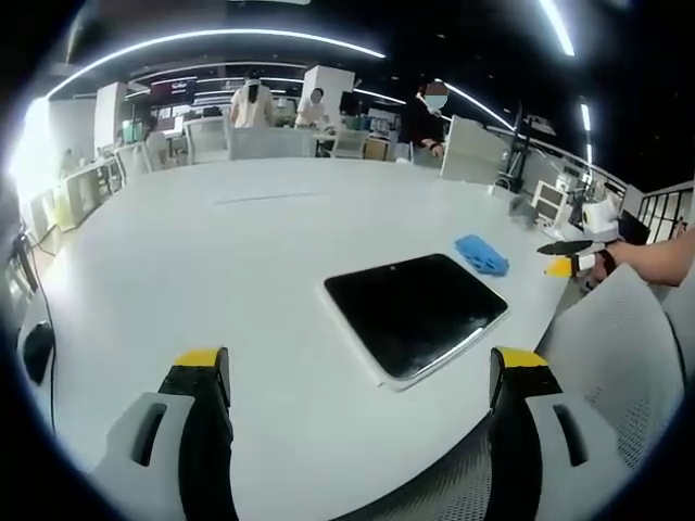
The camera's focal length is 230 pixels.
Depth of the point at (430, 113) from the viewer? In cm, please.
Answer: 150
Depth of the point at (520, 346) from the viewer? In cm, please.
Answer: 24
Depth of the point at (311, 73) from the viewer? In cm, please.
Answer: 352
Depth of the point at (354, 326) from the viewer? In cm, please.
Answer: 24
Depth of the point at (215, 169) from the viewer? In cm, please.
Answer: 88
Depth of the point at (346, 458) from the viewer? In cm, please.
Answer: 13
